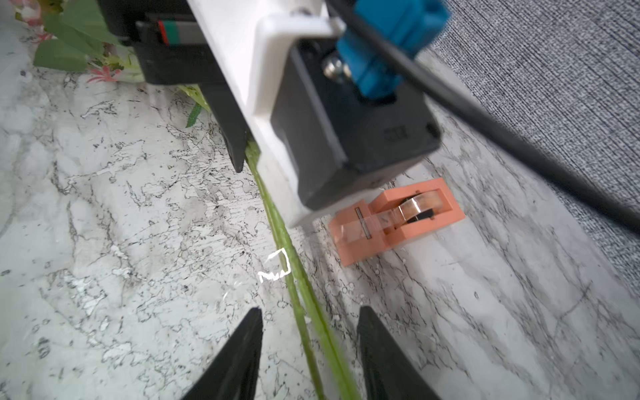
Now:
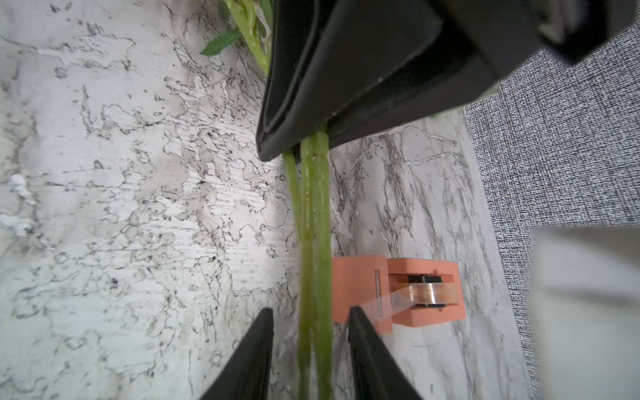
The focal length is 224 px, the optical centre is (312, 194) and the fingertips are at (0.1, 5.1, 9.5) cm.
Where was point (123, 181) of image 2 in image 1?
[168, 226]
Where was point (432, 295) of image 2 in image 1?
[417, 207]
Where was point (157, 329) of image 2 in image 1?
[222, 308]
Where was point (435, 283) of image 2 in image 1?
[415, 197]
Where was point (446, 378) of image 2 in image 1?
[490, 282]
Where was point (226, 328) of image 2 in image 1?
[269, 295]
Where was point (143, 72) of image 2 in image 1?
[155, 155]
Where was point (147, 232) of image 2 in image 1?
[194, 251]
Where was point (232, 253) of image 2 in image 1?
[255, 244]
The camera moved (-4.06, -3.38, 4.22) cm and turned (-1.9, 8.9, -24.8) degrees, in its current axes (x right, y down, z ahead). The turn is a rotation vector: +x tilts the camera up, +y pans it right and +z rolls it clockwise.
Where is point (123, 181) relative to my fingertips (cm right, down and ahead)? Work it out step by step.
Same point in image 1: (168, 226)
Lens distortion: small, but non-square pixels can throw off triangulation
Depth ≈ 12.9 cm
Right of the camera = (x − centre x) × depth / focal length = (123 − 312) × 12.9 / 224 = -10.9 cm
Down from the camera = (y − centre y) × depth / focal length = (181 − 194) × 12.9 / 224 = -0.7 cm
Offset = (right, down, depth) − fingertips = (-10.9, -0.7, 12.9) − (0.1, 5.1, 9.5) = (-11.0, -5.8, 3.4) cm
If I closed now, would that point be between the fingertips? no
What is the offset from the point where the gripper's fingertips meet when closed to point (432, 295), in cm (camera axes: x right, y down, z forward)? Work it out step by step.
Same point in image 1: (417, 207)
Lens distortion: small
Without the rotation = (417, 207) rotated by (1.9, -8.9, 24.8) degrees = (365, 232)
Disparity in x = 365 − 432 = -67 px
Pixels from centre = 365 − 312 = 53 px
Depth = (focal length × move right − pixels from centre × move ahead) / disparity = (224 × (-4.06) − 53 × 4.22) / (-67) = (-909.44 − 223.66) / (-67) = -1133.1 / (-67) = 16.9 cm
Right of the camera ≈ 9.1 cm
Down from the camera ≈ 7.1 cm
Offset = (right, down, depth) − fingertips = (9.1, 7.1, 16.9) − (0.1, 5.1, 9.5) = (9.0, 2.0, 7.4) cm
If I closed now, would that point be between the fingertips? no
